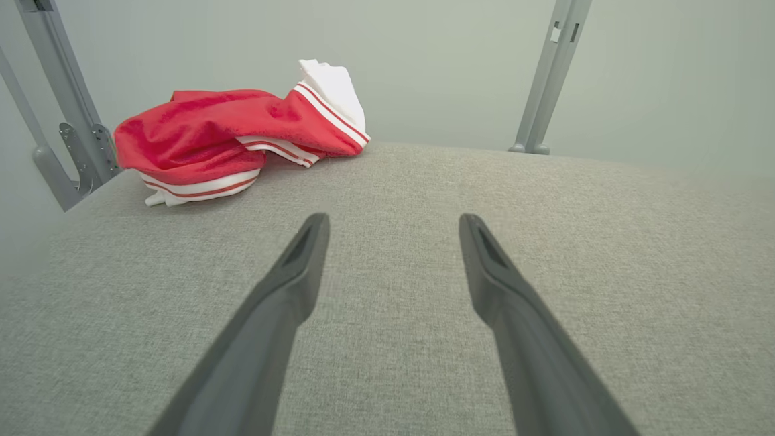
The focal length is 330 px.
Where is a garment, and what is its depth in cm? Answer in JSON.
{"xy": [194, 143], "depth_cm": 25.4}
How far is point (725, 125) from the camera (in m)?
0.69
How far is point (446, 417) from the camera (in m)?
0.15
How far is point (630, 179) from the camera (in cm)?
34.1
